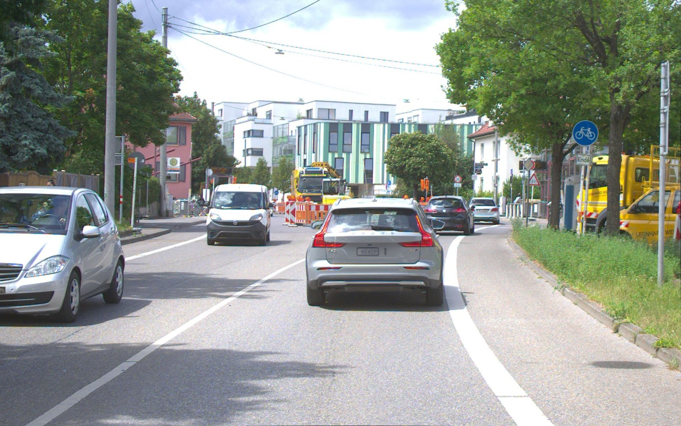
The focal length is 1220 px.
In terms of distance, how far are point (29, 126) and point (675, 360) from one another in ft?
116

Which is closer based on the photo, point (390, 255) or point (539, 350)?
point (539, 350)

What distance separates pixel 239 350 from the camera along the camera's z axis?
39.1 feet

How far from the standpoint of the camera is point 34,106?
1722 inches

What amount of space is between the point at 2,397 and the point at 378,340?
469cm

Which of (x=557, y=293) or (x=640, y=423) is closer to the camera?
(x=640, y=423)

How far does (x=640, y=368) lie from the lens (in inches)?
433

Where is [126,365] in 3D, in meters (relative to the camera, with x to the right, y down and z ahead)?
(-1.88, 1.39, 10.82)

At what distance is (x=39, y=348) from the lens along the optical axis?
12160mm

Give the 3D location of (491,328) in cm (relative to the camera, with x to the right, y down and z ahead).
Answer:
(177, 137, 1401)

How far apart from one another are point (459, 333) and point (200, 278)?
30.6 feet

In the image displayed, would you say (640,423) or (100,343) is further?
(100,343)

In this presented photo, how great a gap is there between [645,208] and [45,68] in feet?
97.2

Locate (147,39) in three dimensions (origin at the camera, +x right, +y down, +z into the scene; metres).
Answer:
(-7.64, -6.71, 48.71)

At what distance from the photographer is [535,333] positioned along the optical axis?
13558 mm

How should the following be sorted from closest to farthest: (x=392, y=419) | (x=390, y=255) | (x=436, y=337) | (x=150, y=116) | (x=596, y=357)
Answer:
(x=392, y=419) → (x=596, y=357) → (x=436, y=337) → (x=390, y=255) → (x=150, y=116)

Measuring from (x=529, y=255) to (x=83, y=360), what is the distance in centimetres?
1996

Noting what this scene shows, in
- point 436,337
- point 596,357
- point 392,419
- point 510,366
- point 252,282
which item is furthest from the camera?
point 252,282

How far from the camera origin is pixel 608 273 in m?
17.9

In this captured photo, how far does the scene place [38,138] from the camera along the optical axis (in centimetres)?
4311

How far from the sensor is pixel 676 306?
1440cm

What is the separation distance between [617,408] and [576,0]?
16.4m

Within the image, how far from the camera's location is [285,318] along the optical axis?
601 inches
